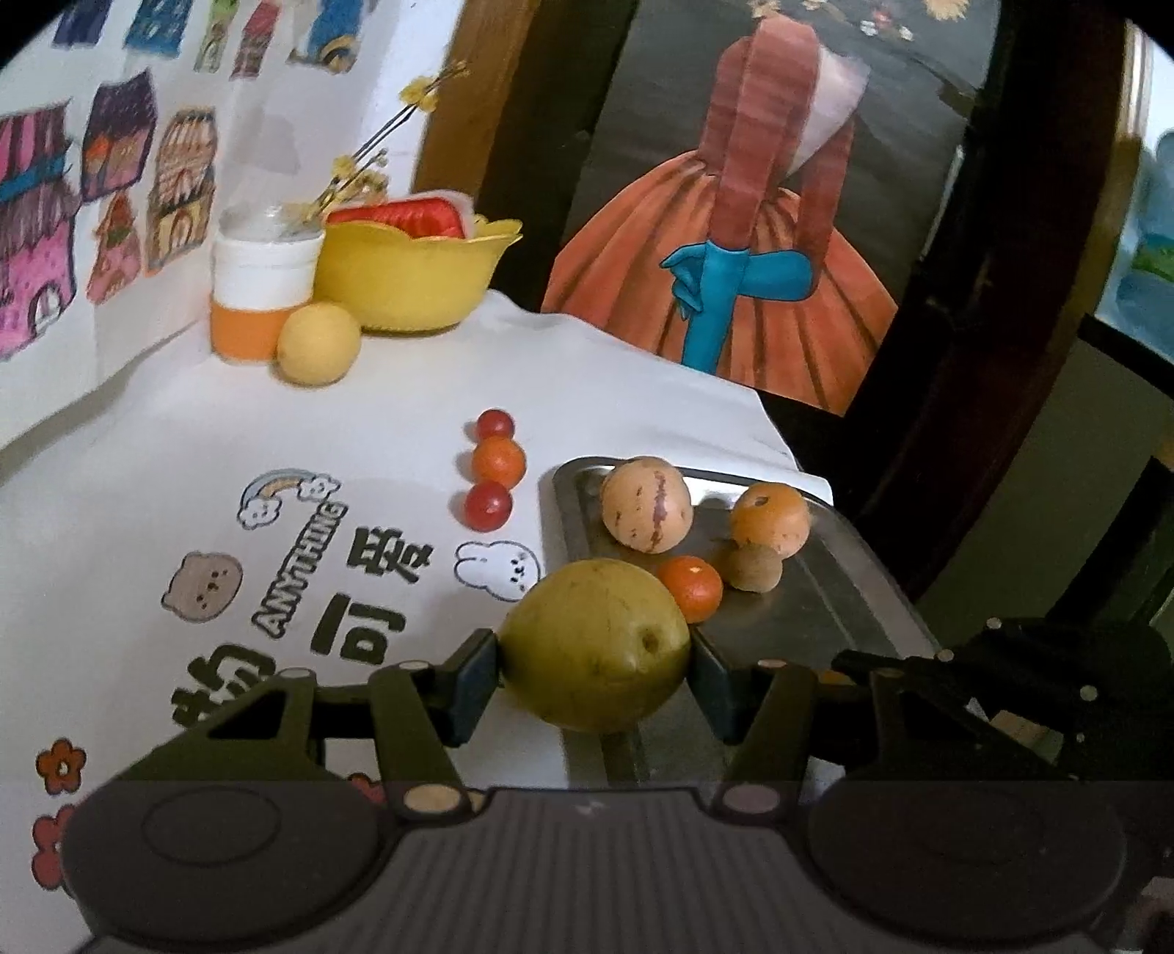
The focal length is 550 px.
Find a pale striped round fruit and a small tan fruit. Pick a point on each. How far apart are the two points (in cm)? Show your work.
Pale striped round fruit: pixel (646, 503), depth ~ 26.6 cm
Small tan fruit: pixel (752, 565), depth ~ 26.8 cm
Offset across the image ~ 6.3 cm
Depth offset = 26.8 - 26.6 = 0.2 cm
Distance = sqrt(offset across the image**2 + depth offset**2) = sqrt(6.3**2 + 0.2**2) = 6.3 cm
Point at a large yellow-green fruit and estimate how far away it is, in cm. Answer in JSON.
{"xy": [596, 646], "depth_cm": 12.8}
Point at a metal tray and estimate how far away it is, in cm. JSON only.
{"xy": [829, 588], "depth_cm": 30.1}
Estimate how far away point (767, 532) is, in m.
0.282
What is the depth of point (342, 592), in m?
0.204
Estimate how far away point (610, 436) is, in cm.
38.8
